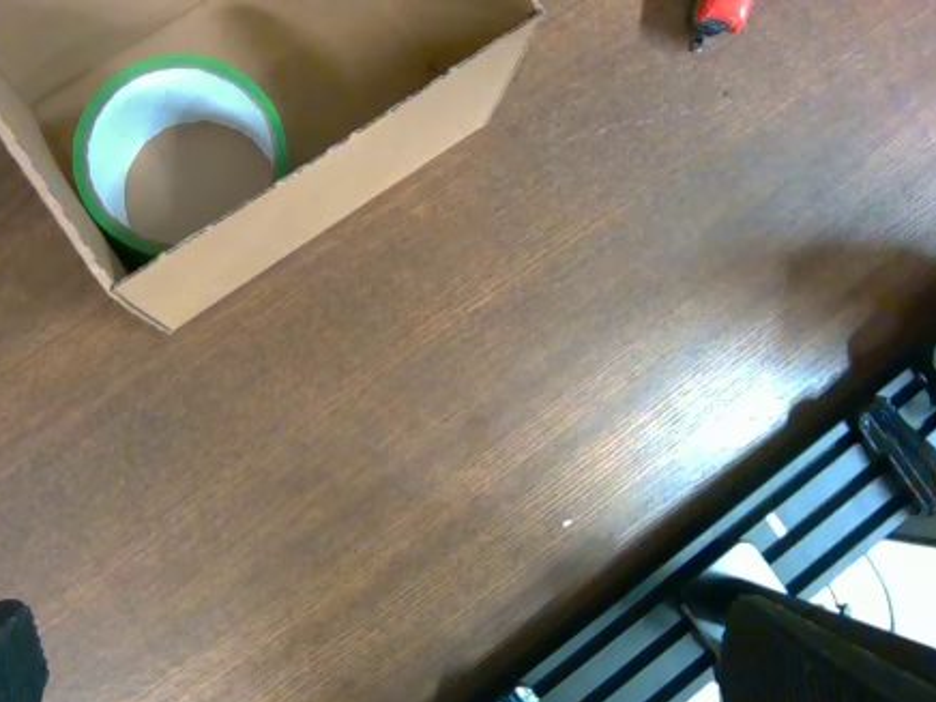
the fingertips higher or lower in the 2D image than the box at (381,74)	Lower
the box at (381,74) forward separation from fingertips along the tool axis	319mm
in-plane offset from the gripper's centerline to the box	Left by 5mm, then up by 60mm
